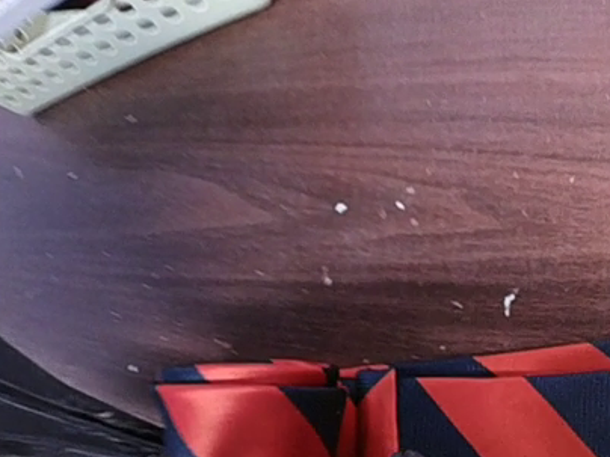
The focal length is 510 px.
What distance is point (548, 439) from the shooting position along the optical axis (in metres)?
0.12

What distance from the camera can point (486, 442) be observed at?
0.13 m

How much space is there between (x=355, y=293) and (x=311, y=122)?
2.72 inches

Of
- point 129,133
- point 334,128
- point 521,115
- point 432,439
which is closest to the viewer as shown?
point 432,439

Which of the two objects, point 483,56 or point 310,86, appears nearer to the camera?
point 483,56

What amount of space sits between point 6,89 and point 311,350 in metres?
0.24

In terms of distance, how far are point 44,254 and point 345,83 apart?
17.9cm

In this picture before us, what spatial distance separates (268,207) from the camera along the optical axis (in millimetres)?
193

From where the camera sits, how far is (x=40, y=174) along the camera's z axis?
0.898ft

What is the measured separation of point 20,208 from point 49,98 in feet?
0.23

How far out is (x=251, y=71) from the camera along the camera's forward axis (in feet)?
0.71

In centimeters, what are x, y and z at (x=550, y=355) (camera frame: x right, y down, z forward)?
(7.0, 3.6, 13.3)

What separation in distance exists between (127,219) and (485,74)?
16.5cm

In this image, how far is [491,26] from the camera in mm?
171

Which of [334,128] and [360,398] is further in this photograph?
[334,128]

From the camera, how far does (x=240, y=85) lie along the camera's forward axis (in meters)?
0.22

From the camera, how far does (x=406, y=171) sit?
0.563ft

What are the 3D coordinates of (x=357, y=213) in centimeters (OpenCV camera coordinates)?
(1.8, -0.5, 17.6)

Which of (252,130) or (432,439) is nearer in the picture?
(432,439)

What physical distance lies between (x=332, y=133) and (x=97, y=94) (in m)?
0.16

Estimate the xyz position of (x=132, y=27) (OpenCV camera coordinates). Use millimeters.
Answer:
(-83, -97, 226)

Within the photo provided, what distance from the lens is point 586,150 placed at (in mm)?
145

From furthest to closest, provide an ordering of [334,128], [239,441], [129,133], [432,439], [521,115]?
[129,133] → [334,128] → [521,115] → [432,439] → [239,441]
